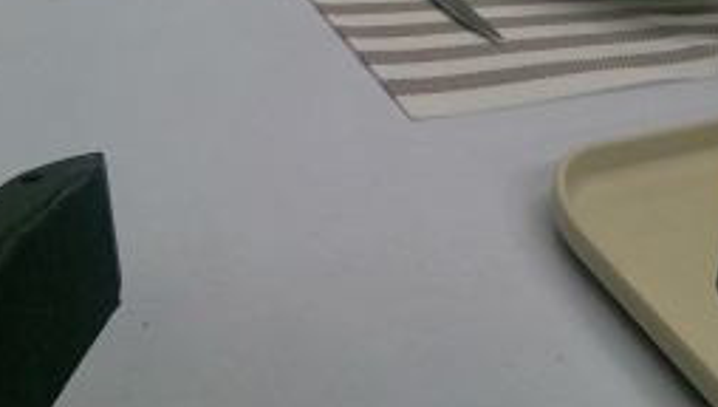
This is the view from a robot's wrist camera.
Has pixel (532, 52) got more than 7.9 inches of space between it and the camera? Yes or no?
yes

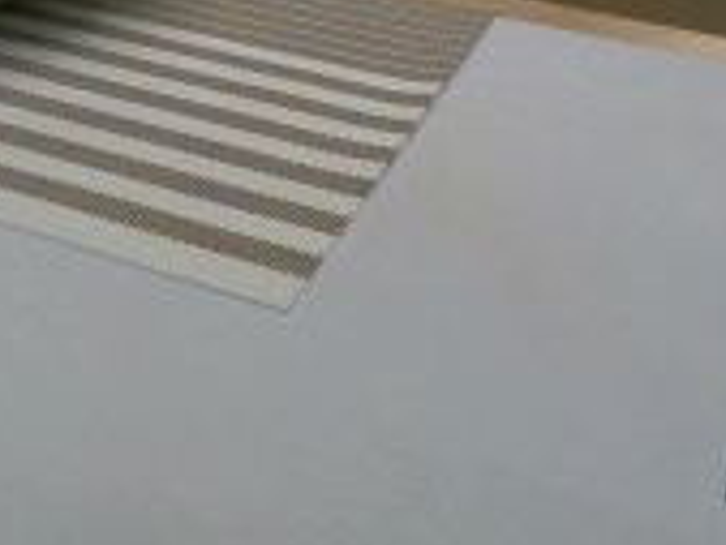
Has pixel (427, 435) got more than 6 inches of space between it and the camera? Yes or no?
yes

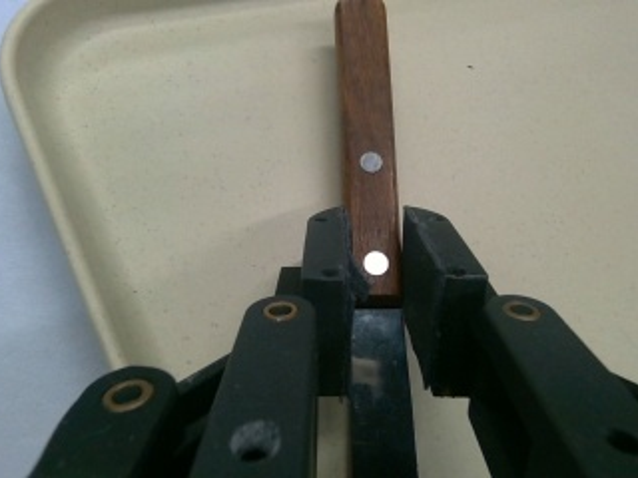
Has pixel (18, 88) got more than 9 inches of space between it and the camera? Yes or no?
no

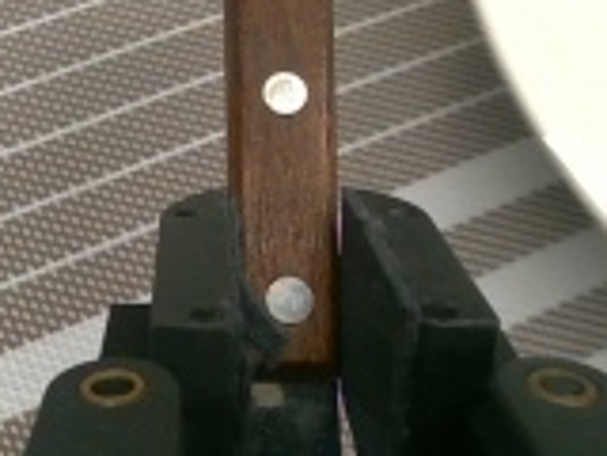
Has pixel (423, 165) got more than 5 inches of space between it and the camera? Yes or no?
yes

